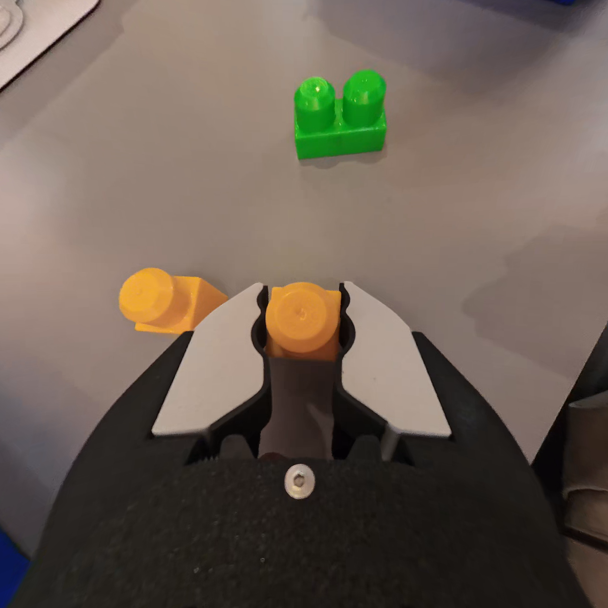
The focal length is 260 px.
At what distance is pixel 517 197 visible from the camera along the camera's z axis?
0.551 ft

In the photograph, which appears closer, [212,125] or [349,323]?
[349,323]

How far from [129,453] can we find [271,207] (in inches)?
6.64

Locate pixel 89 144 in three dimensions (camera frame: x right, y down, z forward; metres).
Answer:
(-0.191, -0.143, 0.228)

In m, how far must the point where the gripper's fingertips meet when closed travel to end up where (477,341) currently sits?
0.11

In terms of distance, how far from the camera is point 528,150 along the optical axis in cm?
17.6

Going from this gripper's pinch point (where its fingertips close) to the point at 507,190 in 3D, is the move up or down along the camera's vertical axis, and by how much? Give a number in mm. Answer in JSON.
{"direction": "up", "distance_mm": 66}

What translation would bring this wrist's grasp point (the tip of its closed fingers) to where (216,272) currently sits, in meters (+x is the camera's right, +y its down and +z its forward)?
(-0.061, -0.013, 0.037)

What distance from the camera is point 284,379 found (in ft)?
0.51

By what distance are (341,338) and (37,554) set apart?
0.09 m

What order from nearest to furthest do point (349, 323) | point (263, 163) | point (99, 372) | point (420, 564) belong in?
point (420, 564) → point (349, 323) → point (99, 372) → point (263, 163)

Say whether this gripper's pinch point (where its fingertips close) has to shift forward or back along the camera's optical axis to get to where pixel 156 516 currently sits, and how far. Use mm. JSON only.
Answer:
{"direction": "back", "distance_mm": 99}

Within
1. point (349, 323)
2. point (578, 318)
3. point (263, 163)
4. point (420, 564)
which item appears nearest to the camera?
point (420, 564)

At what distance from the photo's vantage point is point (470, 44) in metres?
0.21

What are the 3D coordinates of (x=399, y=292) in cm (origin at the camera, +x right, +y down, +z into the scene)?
(6.0, -0.8, 16.1)

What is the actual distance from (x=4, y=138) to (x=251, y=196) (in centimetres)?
26.1

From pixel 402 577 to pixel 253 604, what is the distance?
0.02m

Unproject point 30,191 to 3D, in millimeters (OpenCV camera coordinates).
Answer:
(-236, -97, 221)

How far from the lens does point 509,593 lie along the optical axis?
0.04 metres

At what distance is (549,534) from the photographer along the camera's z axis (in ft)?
0.15

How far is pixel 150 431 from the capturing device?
0.06 m

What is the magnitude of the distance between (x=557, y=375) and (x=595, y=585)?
0.19 metres

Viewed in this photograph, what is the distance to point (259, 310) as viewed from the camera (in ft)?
0.34

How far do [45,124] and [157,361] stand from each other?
315 mm

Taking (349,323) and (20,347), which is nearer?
(349,323)

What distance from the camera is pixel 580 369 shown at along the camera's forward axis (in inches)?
5.45

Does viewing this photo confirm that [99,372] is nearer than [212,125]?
Yes
